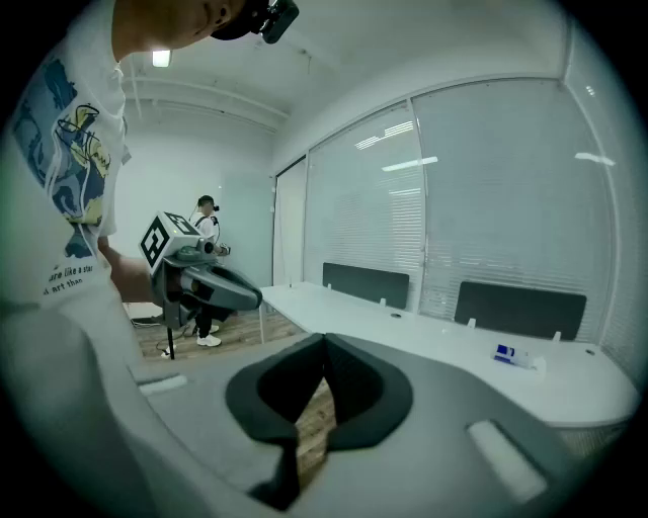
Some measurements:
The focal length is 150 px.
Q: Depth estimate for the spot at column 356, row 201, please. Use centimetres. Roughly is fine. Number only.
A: 118
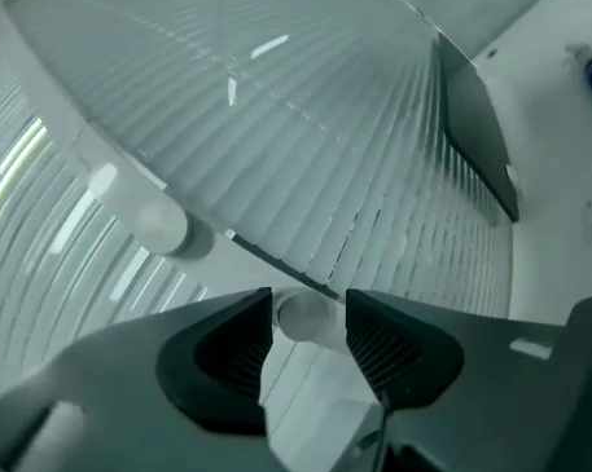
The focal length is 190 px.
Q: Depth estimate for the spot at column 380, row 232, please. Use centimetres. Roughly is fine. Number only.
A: 17
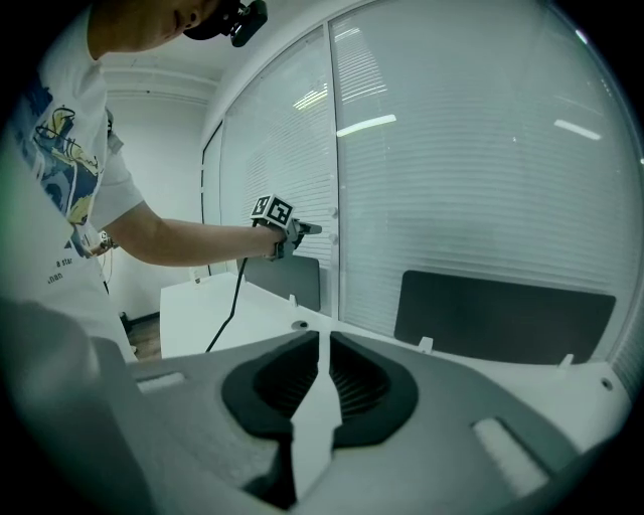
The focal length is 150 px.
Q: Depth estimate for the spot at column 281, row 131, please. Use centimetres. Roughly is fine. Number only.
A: 61
